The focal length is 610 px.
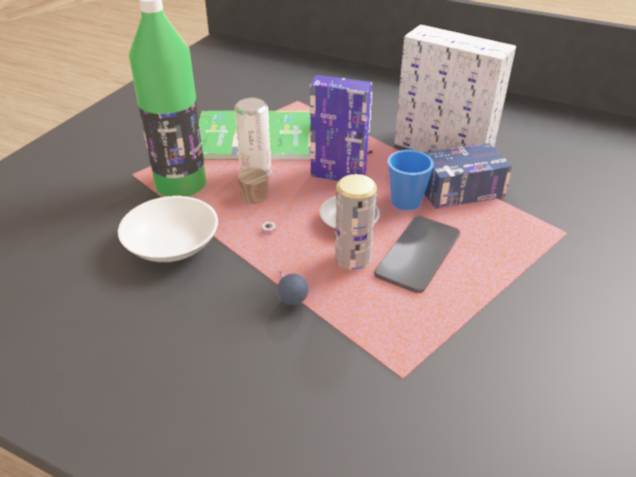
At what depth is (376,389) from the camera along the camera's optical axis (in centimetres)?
72.3

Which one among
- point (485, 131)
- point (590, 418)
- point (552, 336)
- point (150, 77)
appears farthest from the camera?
point (485, 131)

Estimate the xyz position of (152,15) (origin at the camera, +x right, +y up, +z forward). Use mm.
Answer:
(-230, 310, 851)

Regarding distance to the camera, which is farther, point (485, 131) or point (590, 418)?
point (485, 131)

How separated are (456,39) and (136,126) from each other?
62.3 cm

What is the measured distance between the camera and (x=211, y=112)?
1.22 m

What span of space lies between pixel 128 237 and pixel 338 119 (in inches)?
14.64

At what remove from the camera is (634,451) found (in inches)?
26.05

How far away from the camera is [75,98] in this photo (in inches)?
105.15

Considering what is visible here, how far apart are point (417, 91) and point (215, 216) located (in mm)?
421

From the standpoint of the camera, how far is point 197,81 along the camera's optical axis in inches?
53.31

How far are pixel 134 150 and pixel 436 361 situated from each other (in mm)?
690

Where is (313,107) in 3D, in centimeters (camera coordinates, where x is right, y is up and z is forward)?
(-0.7, 20.9, 97.8)

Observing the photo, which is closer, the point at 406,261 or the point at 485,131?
the point at 406,261

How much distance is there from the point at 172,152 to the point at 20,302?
311 millimetres

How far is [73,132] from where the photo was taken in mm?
1184

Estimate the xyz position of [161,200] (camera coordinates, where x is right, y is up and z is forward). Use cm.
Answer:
(-24.3, 5.9, 95.0)

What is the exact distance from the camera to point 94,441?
0.67 m

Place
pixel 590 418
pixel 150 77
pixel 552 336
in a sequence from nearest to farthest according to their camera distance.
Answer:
pixel 590 418 → pixel 552 336 → pixel 150 77

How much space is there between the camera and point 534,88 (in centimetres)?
129.0

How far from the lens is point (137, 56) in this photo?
0.87 meters

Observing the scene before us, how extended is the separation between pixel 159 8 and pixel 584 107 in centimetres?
87.5
